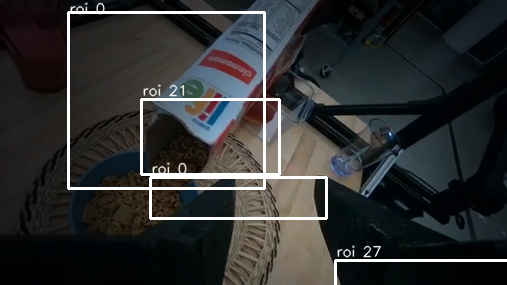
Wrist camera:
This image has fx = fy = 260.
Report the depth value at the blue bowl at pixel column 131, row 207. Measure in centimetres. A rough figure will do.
Roughly 35 cm from the viewpoint.
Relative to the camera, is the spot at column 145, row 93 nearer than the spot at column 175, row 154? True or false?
False
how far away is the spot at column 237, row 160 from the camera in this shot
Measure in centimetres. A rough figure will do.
Roughly 51 cm.
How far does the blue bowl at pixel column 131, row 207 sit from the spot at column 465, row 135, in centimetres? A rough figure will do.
~438 cm
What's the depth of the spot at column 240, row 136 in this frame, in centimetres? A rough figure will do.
Its depth is about 56 cm.
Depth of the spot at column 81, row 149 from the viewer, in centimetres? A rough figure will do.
About 39 cm from the camera.
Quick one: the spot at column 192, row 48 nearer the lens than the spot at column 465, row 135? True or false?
True
